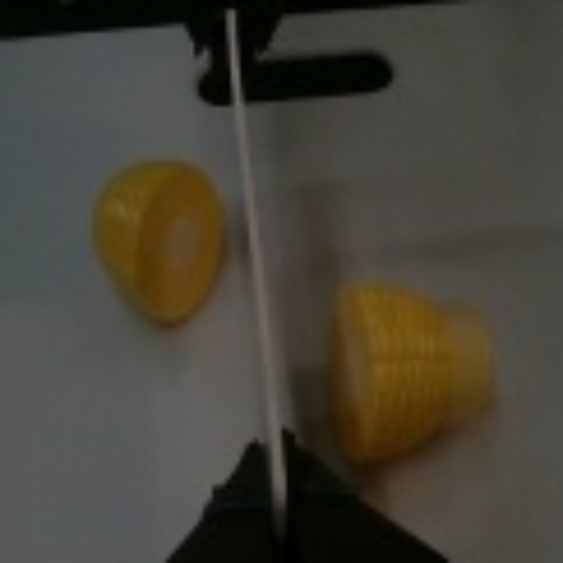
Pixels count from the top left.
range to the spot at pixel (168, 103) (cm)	35
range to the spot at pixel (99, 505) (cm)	25
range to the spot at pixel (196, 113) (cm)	35
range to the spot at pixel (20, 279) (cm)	30
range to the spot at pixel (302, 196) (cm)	32
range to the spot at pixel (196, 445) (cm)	26
